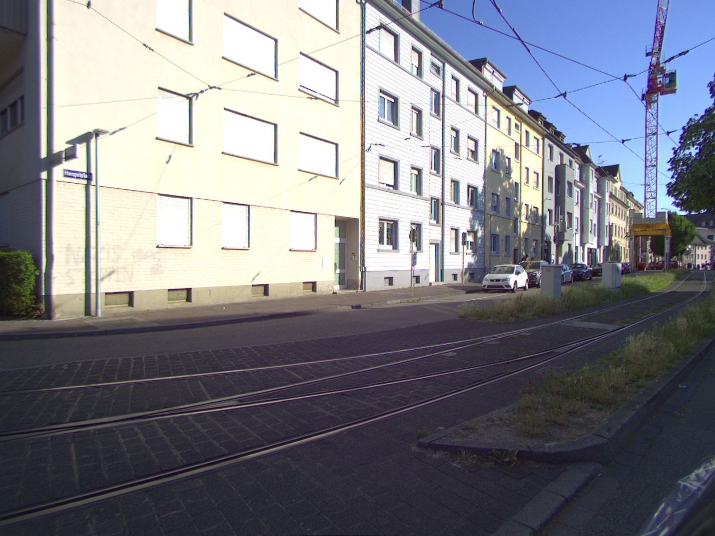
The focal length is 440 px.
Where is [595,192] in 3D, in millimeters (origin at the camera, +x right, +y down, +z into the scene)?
(30363, -9380, 58354)

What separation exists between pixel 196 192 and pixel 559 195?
42.5 meters

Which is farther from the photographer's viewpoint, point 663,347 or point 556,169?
point 556,169

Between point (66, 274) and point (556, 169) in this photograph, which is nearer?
point (66, 274)

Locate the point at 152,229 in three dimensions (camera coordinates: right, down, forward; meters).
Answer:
(-5.86, -1.05, 12.41)

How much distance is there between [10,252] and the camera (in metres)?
10.0

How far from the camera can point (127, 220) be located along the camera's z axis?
38.8ft

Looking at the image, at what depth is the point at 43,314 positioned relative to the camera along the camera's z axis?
1031 cm

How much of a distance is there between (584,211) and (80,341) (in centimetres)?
5985

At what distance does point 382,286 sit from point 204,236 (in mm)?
10030

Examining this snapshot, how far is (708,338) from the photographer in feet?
29.0

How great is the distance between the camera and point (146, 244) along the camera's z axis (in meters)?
12.3

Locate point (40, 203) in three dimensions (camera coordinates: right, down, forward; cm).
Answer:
(-760, -149, 1026)

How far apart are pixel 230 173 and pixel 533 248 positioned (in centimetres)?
3318

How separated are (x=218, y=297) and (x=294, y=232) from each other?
416 centimetres

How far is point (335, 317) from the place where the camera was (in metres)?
12.2

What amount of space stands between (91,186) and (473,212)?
942 inches

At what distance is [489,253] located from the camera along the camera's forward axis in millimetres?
32453

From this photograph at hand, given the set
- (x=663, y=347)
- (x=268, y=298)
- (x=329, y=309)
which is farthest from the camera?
(x=268, y=298)

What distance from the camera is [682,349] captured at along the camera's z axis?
7.30m

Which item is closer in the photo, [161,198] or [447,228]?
[161,198]

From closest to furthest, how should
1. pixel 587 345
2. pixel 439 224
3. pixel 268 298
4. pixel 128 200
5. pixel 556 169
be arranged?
pixel 587 345 → pixel 128 200 → pixel 268 298 → pixel 439 224 → pixel 556 169

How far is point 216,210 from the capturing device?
14074 mm
